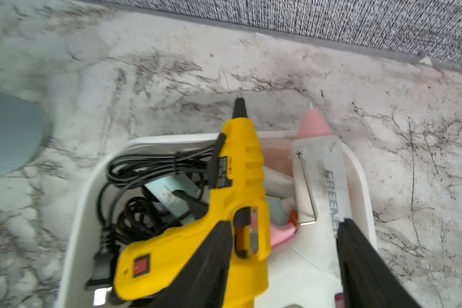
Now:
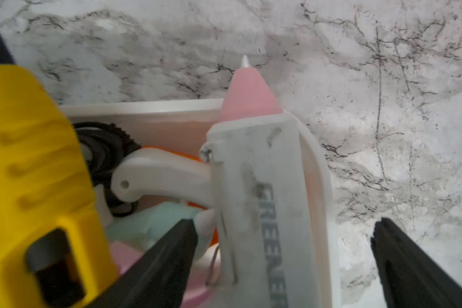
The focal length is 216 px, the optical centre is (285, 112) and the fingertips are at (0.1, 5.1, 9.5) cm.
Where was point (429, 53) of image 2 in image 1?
[453, 144]
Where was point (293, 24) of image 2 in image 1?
[346, 116]
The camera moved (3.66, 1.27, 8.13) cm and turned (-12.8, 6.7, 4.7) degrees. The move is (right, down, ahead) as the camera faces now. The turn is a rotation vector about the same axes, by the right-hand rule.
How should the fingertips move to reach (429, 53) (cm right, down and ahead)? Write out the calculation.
Match in image 1: (453, 144)
Lens distortion: small, but non-square pixels can throw off triangulation
Estimated depth ≈ 21.3 cm
Right of the camera ≈ 14.3 cm
Down from the camera ≈ -5.4 cm
Offset = (right, down, depth) − fingertips = (14.3, -5.4, 21.3) − (0.1, 5.1, 9.5) = (14.2, -10.5, 11.8) cm
Between the fingers? no
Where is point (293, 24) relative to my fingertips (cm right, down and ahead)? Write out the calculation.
Match in image 1: (346, 116)
Lens distortion: small, but non-square pixels can throw off triangulation
Estimated depth ≈ 19.7 cm
Right of the camera ≈ 0.8 cm
Down from the camera ≈ -7.4 cm
Offset = (right, down, depth) − fingertips = (0.8, -7.4, 19.7) − (0.1, 5.1, 9.5) = (0.7, -12.5, 10.2) cm
Between the fingers? no
